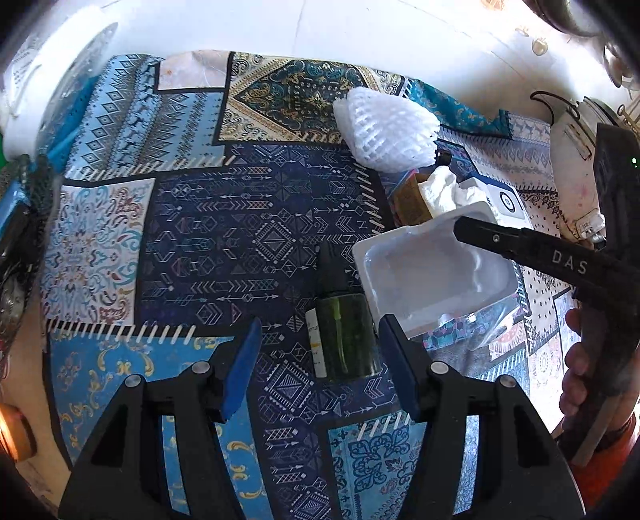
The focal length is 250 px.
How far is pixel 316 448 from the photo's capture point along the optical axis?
133 mm

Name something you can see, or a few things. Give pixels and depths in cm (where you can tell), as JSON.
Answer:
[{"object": "dark green bottle", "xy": [344, 336], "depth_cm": 13.6}, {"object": "rice cooker", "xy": [572, 160]}]

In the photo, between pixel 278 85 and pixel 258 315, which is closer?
pixel 258 315

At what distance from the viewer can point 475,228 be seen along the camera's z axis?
0.132 meters

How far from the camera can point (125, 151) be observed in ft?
0.597

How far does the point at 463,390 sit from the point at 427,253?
0.114 meters

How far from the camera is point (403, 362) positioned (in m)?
0.081

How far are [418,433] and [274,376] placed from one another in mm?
126

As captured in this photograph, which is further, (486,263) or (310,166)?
(310,166)

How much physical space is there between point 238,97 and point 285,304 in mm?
254

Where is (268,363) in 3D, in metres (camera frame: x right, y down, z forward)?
(-0.035, 0.070, 0.151)

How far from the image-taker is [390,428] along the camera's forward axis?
14.9 cm

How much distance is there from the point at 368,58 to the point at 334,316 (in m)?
0.333

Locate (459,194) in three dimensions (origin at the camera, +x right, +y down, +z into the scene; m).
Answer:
(0.126, -0.058, 0.193)

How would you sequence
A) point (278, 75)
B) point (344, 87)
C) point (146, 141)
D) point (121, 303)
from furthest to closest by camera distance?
point (344, 87)
point (278, 75)
point (146, 141)
point (121, 303)

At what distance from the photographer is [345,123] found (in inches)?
8.01

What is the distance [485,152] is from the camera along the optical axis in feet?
1.141

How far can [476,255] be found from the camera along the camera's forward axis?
0.149m
